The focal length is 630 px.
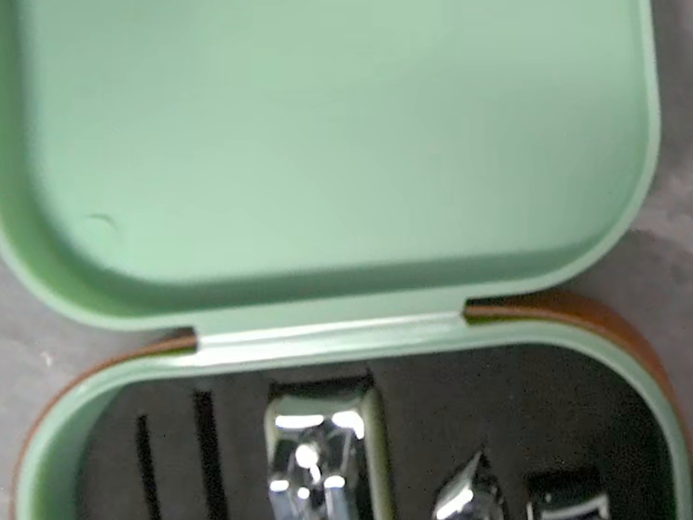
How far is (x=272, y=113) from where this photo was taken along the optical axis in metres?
0.11

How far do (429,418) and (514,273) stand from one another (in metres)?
0.03

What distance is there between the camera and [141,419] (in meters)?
0.12

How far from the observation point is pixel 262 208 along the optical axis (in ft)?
0.36

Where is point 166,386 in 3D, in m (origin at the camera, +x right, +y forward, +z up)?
(-0.026, 0.117, -0.018)

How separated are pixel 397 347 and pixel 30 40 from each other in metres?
0.07

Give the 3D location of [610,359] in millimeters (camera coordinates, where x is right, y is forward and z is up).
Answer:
(41, 92, -15)

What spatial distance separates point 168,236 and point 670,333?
87mm

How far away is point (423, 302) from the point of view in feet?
0.32

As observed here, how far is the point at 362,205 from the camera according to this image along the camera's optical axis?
0.342 ft

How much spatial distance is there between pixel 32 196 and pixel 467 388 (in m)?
0.07

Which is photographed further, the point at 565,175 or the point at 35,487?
the point at 35,487

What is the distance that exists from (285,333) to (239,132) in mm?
31

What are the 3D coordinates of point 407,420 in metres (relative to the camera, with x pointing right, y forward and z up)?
(0.011, 0.107, -0.024)

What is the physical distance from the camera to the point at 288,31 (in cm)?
10.6

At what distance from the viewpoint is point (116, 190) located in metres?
0.12

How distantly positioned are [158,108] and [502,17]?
5.6 centimetres

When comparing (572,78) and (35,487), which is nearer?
(572,78)

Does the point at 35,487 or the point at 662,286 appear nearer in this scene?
the point at 662,286

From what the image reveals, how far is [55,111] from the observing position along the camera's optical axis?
11.9 centimetres

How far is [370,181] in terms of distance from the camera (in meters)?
0.10
